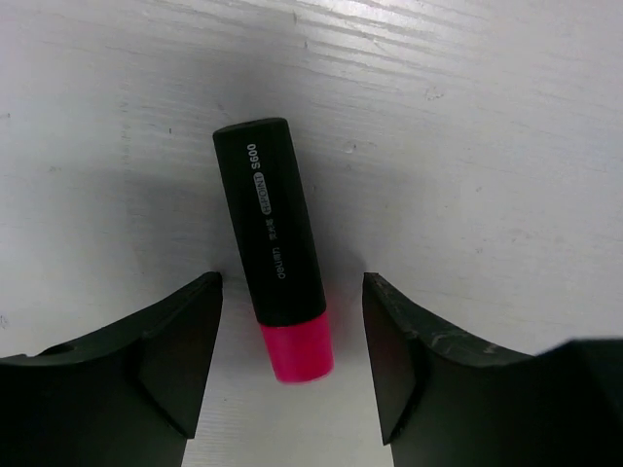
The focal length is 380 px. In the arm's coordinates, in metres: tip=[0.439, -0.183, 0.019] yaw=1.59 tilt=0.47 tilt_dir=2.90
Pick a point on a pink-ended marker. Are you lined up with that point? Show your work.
Pink-ended marker: pixel (273, 242)
Spot straight below the gripper: (290, 280)
Error right in the picture ≈ -0.007 m
Error up in the picture ≈ 0.021 m
Picture right, in the arm's axes = (cos(yaw), sin(yaw)) = (cos(1.59), sin(1.59)) = (-0.019, 1.000)
Picture up, in the arm's axes = (-sin(yaw), cos(yaw)) = (-1.000, -0.019)
Move = error right · picture right + error up · picture up = -0.007 · (-0.019, 1.000) + 0.021 · (-1.000, -0.019) = (-0.021, -0.007) m
Goal = tip + move = (0.439, -0.183) + (-0.021, -0.007) = (0.418, -0.190) m
Distance to move = √((-0.021)² + (-0.007)²) = 0.022 m
Lined up (within 0.02 m)? 0.022 ≥ 0.02, so no
